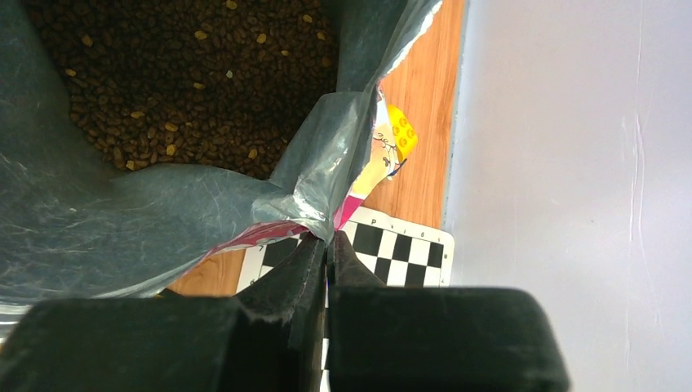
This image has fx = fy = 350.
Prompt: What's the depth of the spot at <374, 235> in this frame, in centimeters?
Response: 47.2 centimeters.

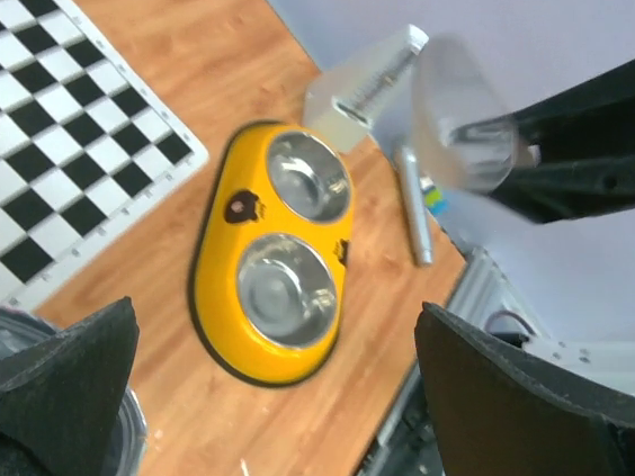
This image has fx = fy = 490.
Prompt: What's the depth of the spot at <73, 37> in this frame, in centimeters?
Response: 55.5 centimeters.

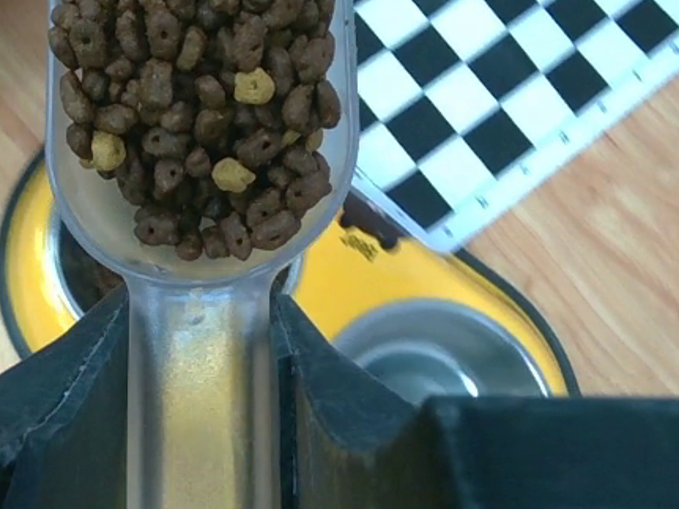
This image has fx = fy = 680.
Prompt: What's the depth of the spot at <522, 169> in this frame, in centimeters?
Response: 46.2 centimeters.

